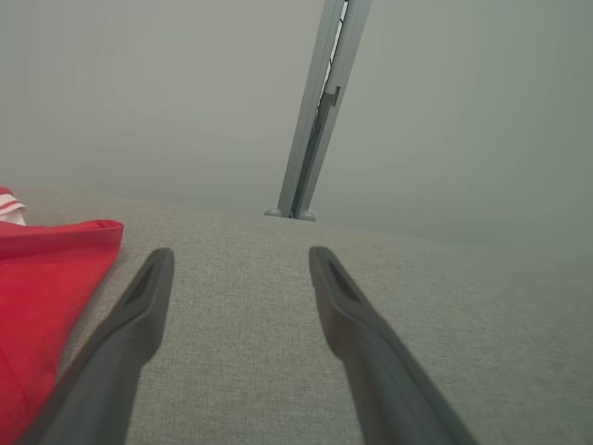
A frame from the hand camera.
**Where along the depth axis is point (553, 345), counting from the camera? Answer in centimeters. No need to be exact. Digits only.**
33

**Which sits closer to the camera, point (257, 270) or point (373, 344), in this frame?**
point (373, 344)

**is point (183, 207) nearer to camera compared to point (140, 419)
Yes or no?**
no

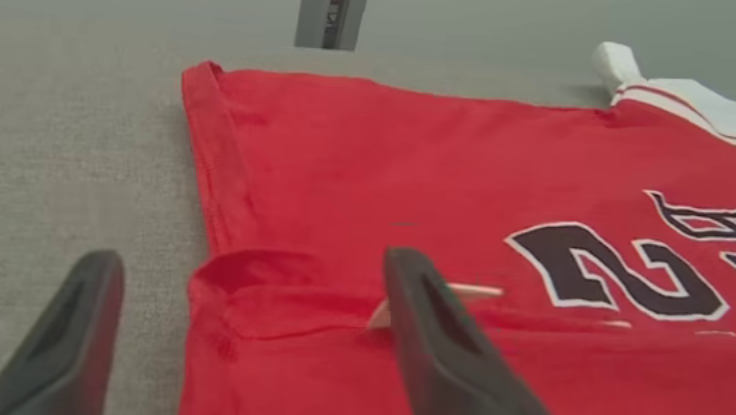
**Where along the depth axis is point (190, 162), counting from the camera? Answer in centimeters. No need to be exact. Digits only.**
27

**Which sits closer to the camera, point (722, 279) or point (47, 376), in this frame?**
point (47, 376)

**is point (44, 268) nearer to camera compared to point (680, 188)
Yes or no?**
yes

